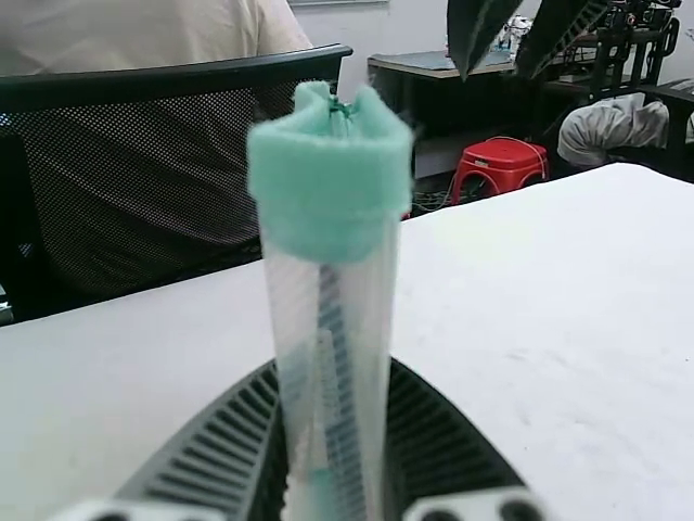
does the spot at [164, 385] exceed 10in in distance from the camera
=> yes
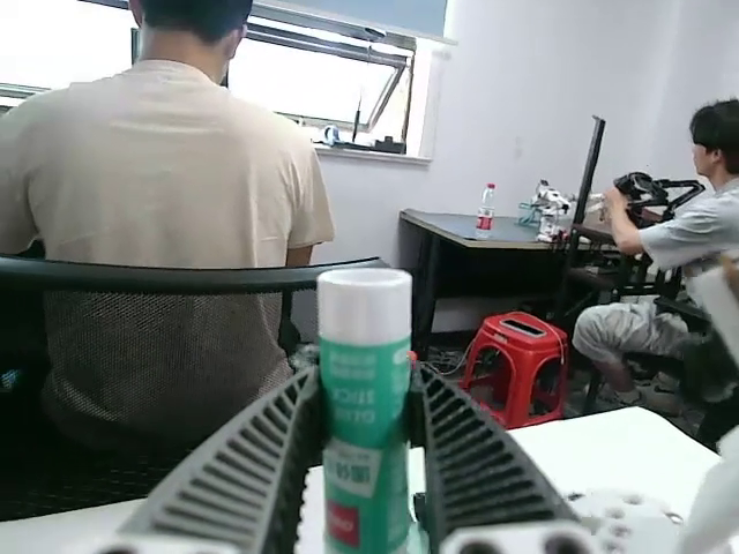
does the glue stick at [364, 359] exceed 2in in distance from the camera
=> yes
